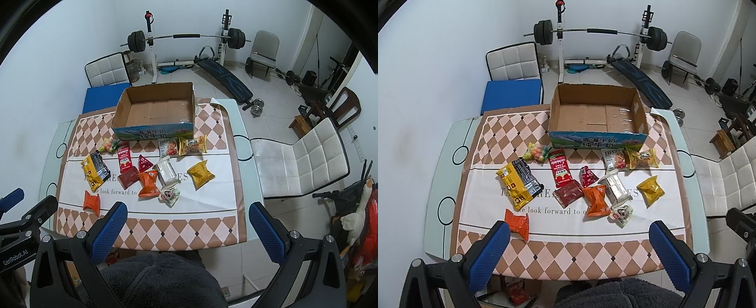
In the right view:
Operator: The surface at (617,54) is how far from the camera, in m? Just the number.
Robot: 1.98
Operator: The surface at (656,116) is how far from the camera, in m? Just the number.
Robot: 0.70
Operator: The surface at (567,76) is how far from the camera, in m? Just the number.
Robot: 2.11
